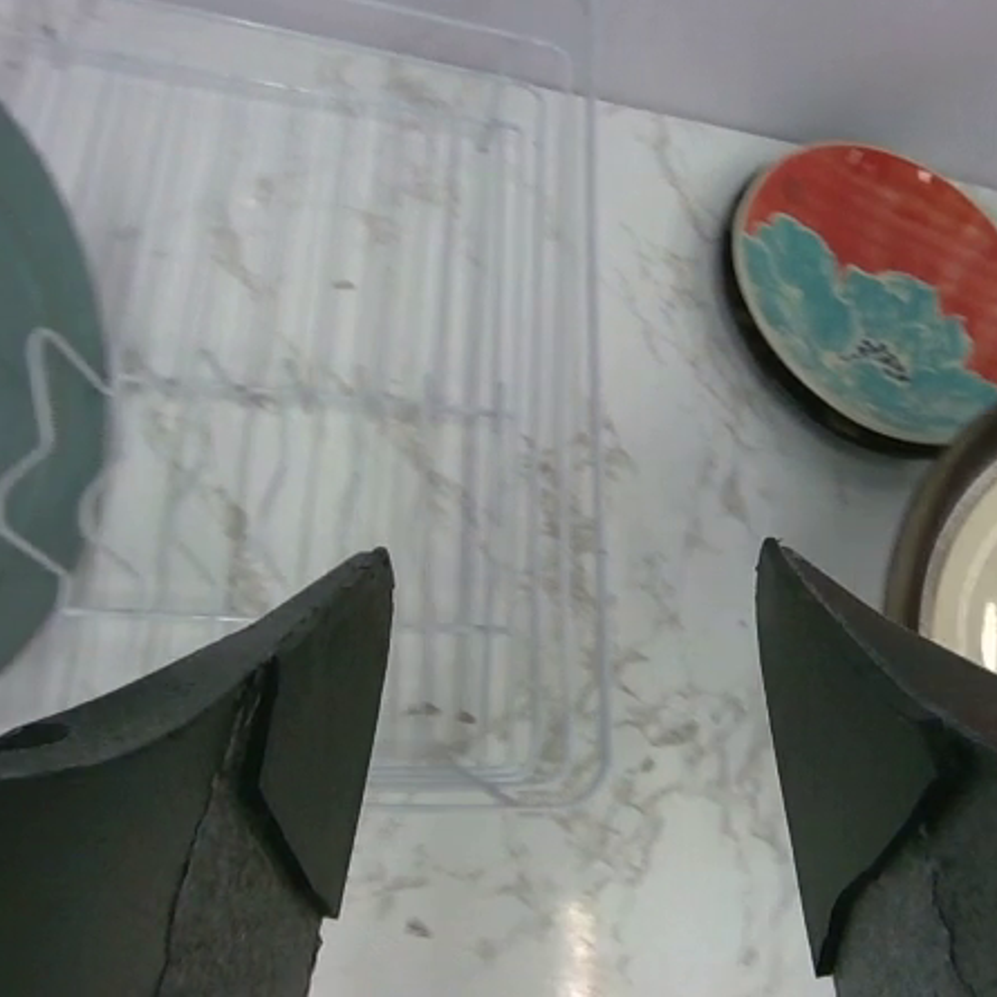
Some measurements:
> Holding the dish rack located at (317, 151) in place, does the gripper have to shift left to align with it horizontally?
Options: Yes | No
Yes
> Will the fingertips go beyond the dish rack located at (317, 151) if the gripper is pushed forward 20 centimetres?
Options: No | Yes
No
